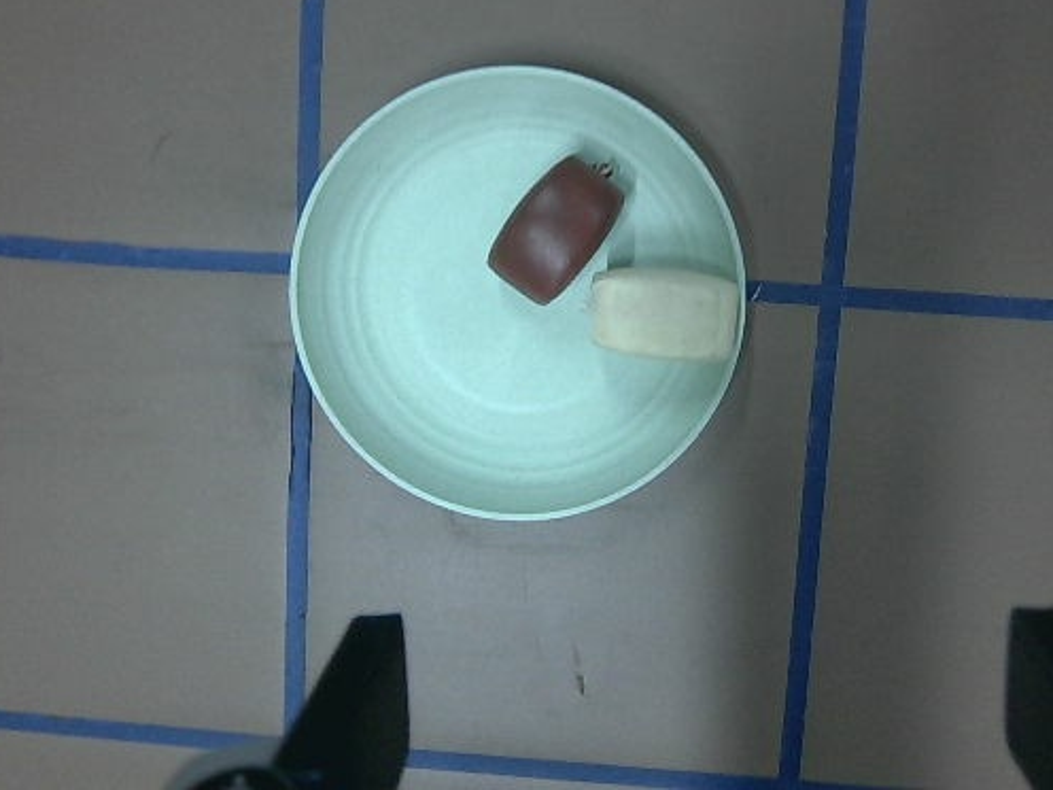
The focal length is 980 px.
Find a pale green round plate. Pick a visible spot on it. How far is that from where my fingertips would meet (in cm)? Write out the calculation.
Where the fingertips would meet: at (699, 636), depth ≈ 16.0 cm
Pale green round plate: at (478, 396), depth ≈ 45.2 cm
Ahead = object depth - fingertip depth = 45.2 - 16.0 = 29.2 cm
Right of the fingertips ≈ -8.0 cm
Down from the fingertips ≈ -0.4 cm
Straight-line distance = sqrt(ahead^2 + right^2 + down^2) = sqrt(29.2^2 + (-8.0)^2 + (-0.4)^2) = 30.3 cm
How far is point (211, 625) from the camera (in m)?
0.474
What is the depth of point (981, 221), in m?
0.440
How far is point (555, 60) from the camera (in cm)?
44.0
